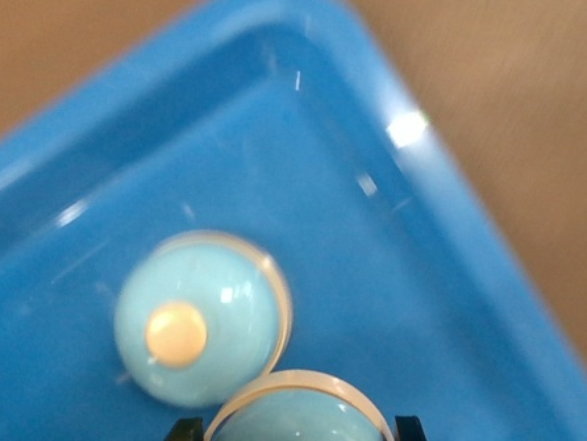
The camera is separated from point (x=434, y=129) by 20.1 cm.
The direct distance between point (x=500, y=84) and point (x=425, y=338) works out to 10.5 cm.
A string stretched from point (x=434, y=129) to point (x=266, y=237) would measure 7.9 cm.
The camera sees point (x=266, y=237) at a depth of 20.5 cm.
